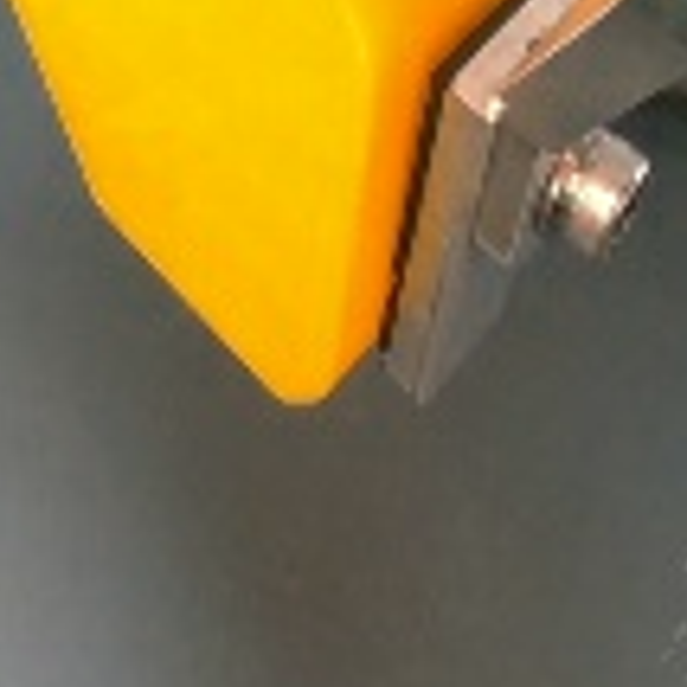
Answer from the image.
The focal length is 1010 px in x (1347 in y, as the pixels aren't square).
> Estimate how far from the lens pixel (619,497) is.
239 millimeters
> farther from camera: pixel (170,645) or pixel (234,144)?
Pixel (170,645)
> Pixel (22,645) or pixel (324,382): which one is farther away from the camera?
Pixel (22,645)
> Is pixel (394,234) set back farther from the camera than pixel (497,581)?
No
